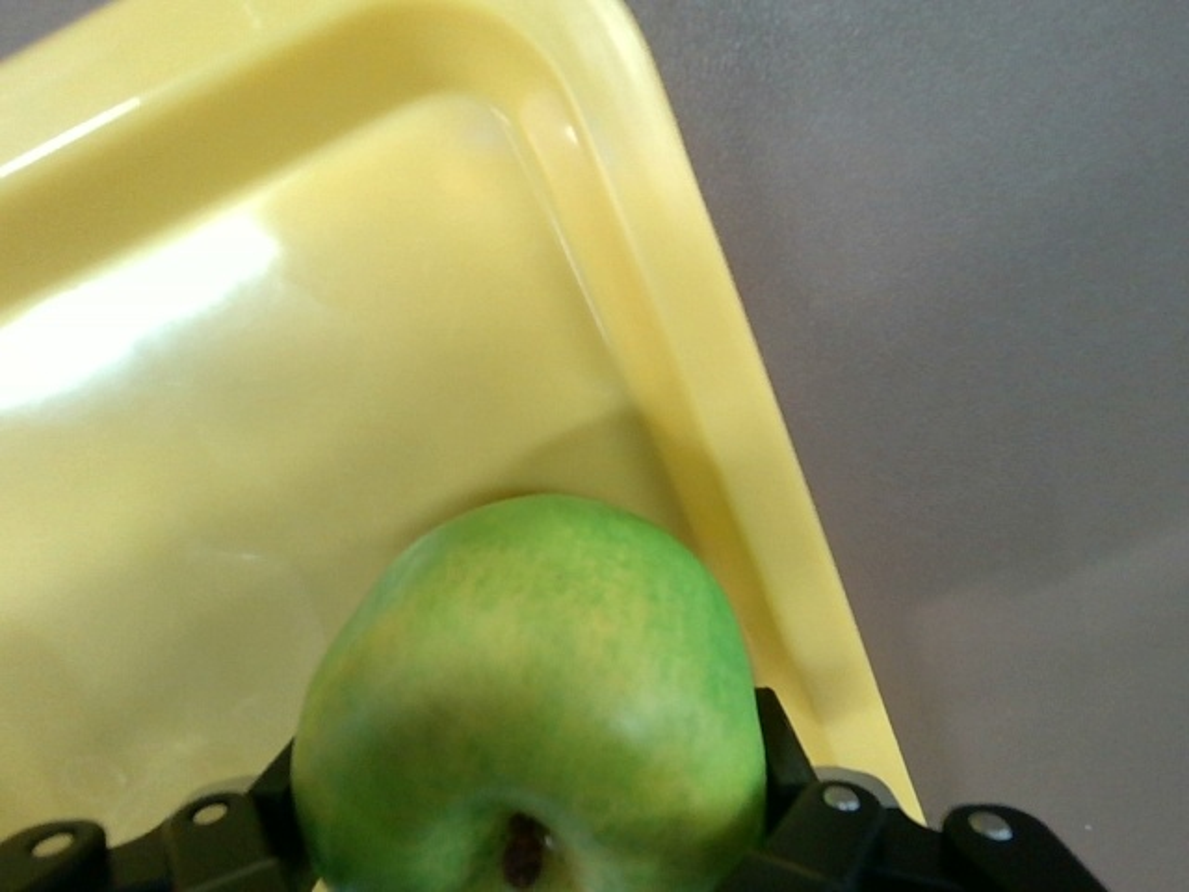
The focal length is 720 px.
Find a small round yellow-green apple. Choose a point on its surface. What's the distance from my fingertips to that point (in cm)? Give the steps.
Where the fingertips would meet: at (551, 710), depth: about 16.4 cm
Small round yellow-green apple: at (535, 697), depth: about 10.5 cm
Forward = object depth - fingertip depth = 10.5 - 16.4 = -5.9 cm
Right of the fingertips: about 0.2 cm
Down from the fingertips: about -2.3 cm
Distance = sqrt(forward^2 + right^2 + down^2) = sqrt((-5.9)^2 + 0.2^2 + (-2.3)^2) = 6.3 cm
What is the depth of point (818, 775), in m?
0.120
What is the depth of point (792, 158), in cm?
13.8
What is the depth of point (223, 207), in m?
0.131
